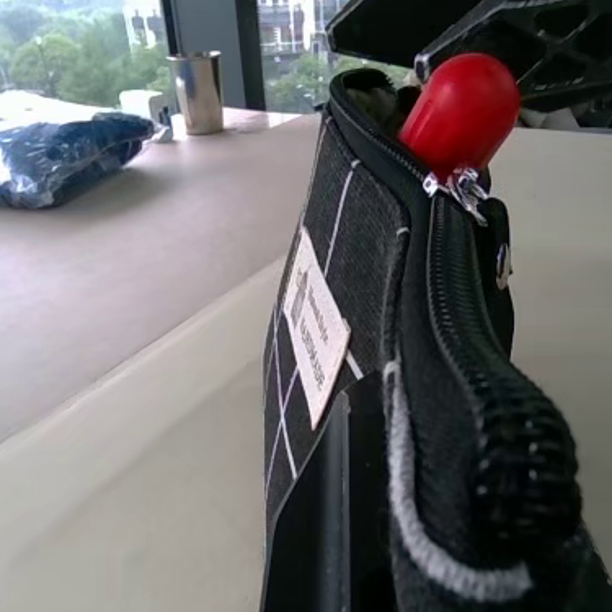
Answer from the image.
What distance separates the red cap from the camera? Roughly is fine. Write numbers in words.
nine centimetres
